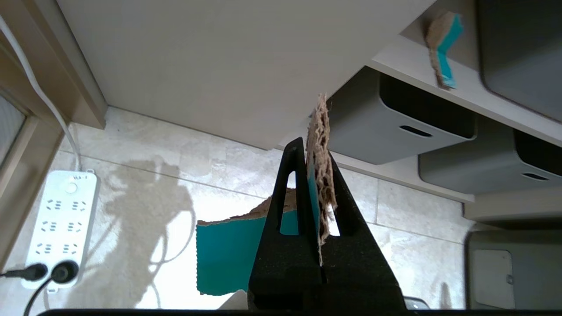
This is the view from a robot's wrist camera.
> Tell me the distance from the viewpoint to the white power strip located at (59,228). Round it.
~58 centimetres
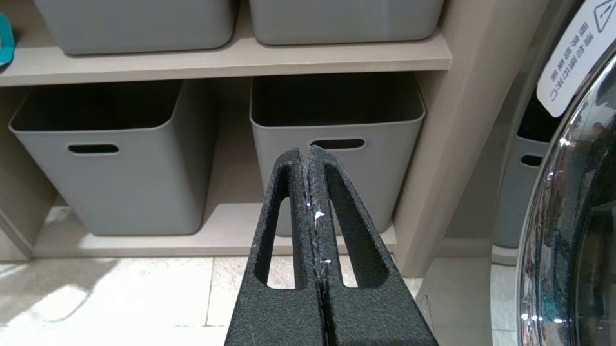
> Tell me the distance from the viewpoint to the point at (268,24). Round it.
~51 centimetres
